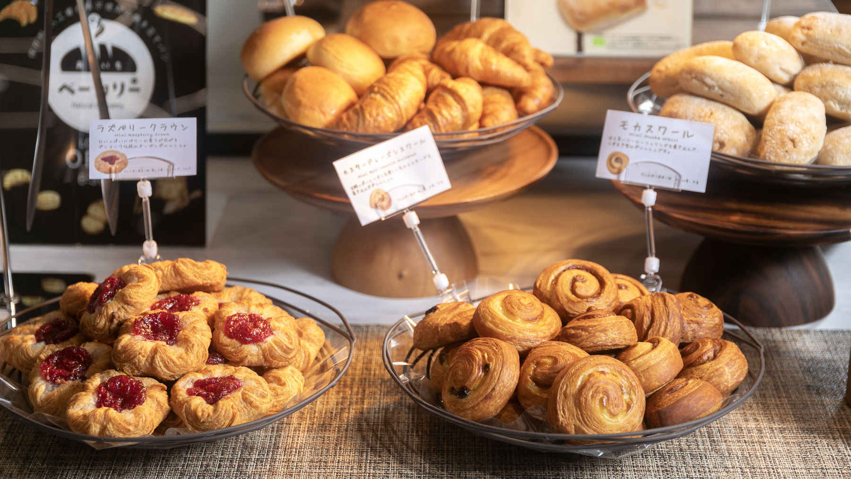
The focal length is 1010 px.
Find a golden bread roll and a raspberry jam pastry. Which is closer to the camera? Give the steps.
Golden bread roll: at (727, 83), depth ≈ 97.8 cm
Raspberry jam pastry: at (118, 406), depth ≈ 75.8 cm
Compare the depths: 75.8 < 97.8
Closer to the camera: raspberry jam pastry
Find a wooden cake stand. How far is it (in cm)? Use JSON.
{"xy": [390, 238], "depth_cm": 114.4}
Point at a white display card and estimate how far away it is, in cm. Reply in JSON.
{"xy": [392, 174], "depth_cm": 94.8}
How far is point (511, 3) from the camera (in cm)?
132.2
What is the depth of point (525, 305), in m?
0.809
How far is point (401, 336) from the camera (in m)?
0.901
